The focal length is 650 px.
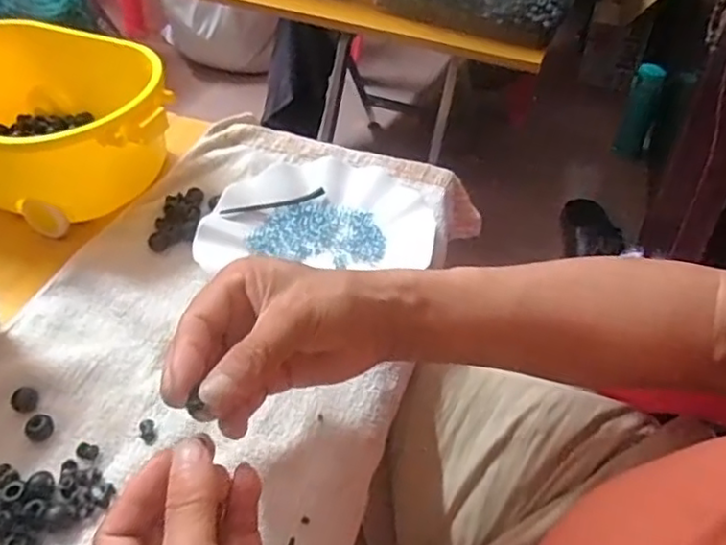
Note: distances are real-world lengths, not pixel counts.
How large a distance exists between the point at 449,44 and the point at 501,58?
7.1 cm

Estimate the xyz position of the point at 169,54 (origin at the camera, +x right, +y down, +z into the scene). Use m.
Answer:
(-0.513, -0.587, 1.701)

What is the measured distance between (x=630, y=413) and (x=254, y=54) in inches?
53.45

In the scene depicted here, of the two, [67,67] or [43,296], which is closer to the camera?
[43,296]

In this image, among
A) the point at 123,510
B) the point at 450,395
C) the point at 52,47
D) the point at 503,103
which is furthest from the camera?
the point at 503,103

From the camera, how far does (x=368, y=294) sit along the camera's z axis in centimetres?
36.9

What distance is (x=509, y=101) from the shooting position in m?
1.611

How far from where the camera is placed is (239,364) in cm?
33.6

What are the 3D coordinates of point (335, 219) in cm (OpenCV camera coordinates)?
(-2.3, -4.8, 55.5)

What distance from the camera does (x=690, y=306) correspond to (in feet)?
1.329

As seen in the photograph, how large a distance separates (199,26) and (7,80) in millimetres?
1014

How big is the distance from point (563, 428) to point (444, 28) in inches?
23.08

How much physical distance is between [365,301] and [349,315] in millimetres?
12

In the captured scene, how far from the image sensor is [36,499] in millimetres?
397

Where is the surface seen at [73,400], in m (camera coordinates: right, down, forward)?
(-0.190, 0.081, 0.454)

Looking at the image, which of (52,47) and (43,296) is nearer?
(43,296)

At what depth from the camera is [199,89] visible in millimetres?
1702

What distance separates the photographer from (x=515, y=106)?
63.74 inches

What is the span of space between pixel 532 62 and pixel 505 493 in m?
0.547

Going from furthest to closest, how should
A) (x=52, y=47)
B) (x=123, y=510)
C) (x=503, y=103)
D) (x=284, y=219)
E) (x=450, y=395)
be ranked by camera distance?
(x=503, y=103), (x=52, y=47), (x=284, y=219), (x=450, y=395), (x=123, y=510)

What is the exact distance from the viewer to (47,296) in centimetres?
51.3

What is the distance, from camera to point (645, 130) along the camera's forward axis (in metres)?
1.506
